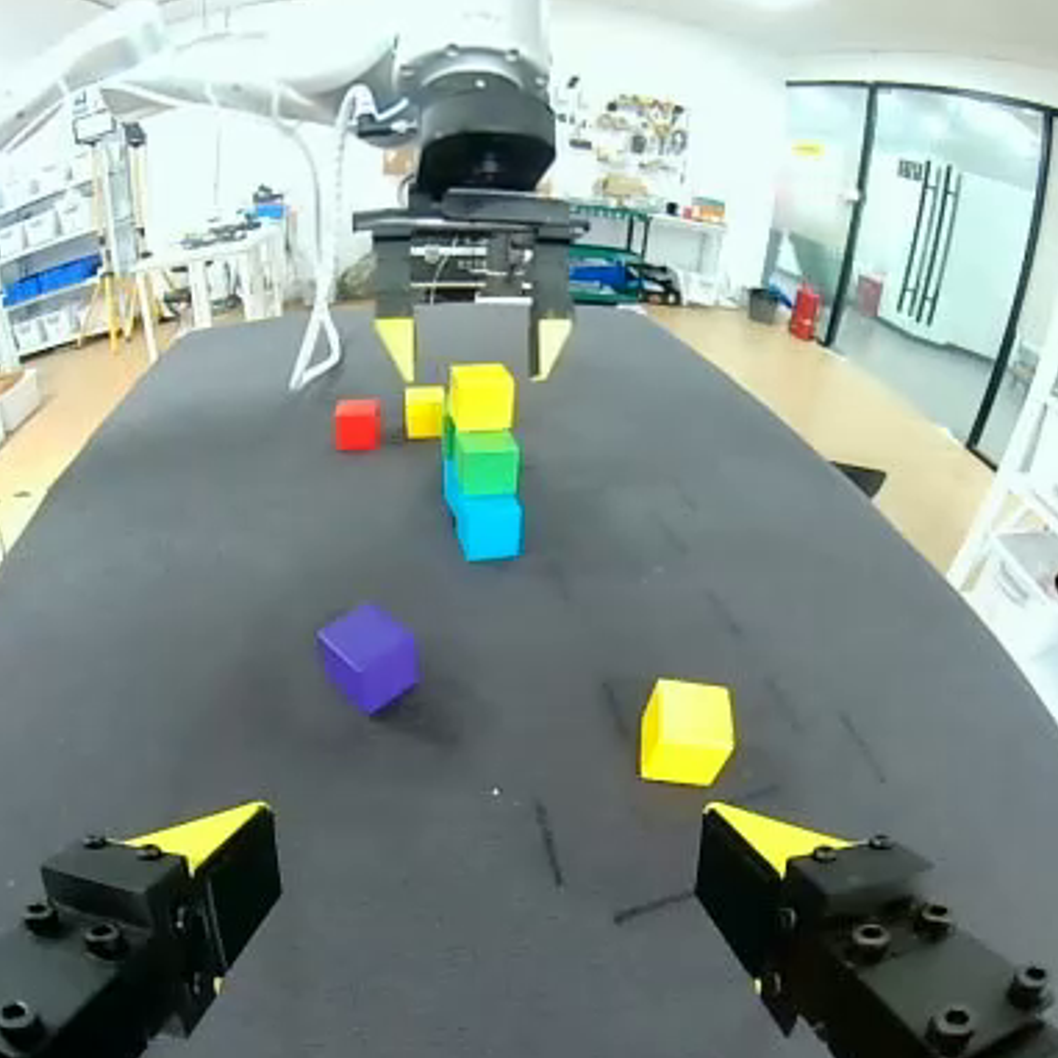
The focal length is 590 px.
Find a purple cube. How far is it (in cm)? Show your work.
Location: (365, 656)
Endpoints: (341, 616), (401, 696)
Apparent size = sqrt((401 - 341)**2 + (696 - 616)**2) = 100 px
Actual size ~ 4.2 cm
Depth = focal length * actual size / apparent size = 590 * 4.2 / 100 = 24.8 cm
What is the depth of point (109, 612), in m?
0.27
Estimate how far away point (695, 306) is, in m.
3.82
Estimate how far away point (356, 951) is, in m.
0.17
